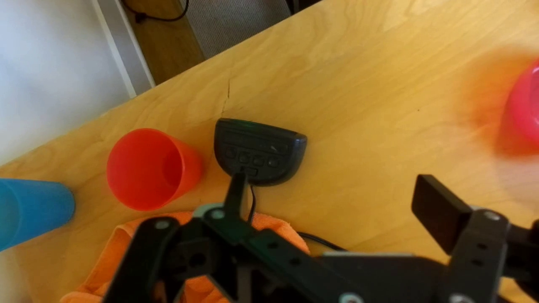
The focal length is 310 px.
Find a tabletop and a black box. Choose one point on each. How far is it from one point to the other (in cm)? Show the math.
Tabletop: at (358, 126), depth ≈ 34.5 cm
Black box: at (261, 147), depth ≈ 31.5 cm
Difference across the image ≈ 11.0 cm
Depth difference = 34.5 - 31.5 = 3.0 cm
Distance = sqrt(difference across the image^2 + depth difference^2) = sqrt(11.0^2 + 3.0^2) = 11.4 cm
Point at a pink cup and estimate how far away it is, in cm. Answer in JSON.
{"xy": [528, 107], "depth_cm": 29.9}
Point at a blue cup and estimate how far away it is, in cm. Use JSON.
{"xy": [40, 210], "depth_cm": 32.2}
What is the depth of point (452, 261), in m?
0.084
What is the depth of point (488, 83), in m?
0.330
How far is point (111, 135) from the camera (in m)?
0.381
